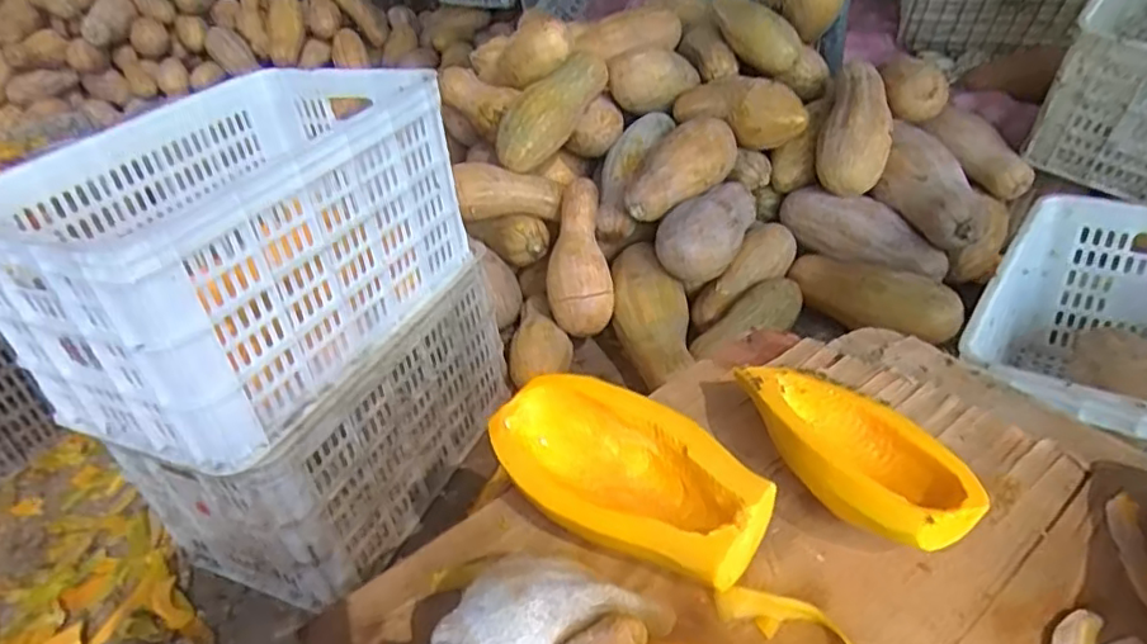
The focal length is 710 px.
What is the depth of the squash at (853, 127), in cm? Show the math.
Endpoints: (874, 66), (836, 195)
Real size ≈ 26.1 cm
Apparent size = sqrt((874 - 836)^2 + (195 - 66)^2) = 134 px
Distance from the camera = focal length * real size / apparent size = 710 * 26.1 / 134 = 138.3 cm
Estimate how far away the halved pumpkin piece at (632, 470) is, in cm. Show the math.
Endpoints: (494, 412), (764, 536)
Real size ≈ 23.9 cm
Apparent size = sqrt((764 - 494)^2 + (536 - 412)^2) = 297 px
Distance from the camera = focal length * real size / apparent size = 710 * 23.9 / 297 = 57.1 cm
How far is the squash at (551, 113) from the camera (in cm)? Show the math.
Endpoints: (597, 54), (502, 166)
Real size ≈ 30.0 cm
Apparent size = sqrt((597 - 502)^2 + (166 - 54)^2) = 147 px
Distance from the camera = focal length * real size / apparent size = 710 * 30.0 / 147 = 144.9 cm
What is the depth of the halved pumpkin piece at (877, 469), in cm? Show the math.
Endpoints: (734, 369), (973, 529)
Real size ≈ 23.4 cm
Apparent size = sqrt((973 - 734)^2 + (529 - 369)^2) = 288 px
Distance from the camera = focal length * real size / apparent size = 710 * 23.4 / 288 = 57.7 cm
